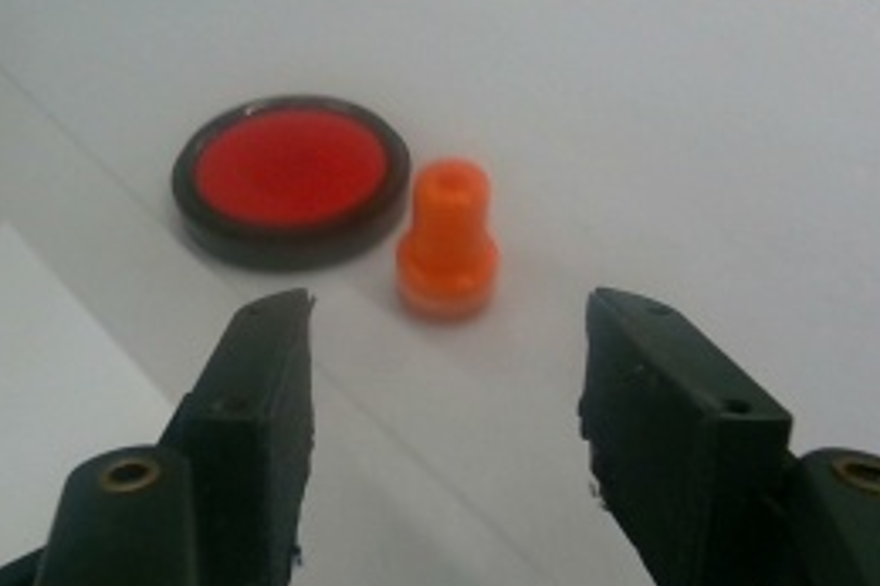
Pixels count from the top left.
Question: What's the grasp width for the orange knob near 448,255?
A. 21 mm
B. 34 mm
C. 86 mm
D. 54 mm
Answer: A.

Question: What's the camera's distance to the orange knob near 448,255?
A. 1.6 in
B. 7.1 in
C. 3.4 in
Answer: B.

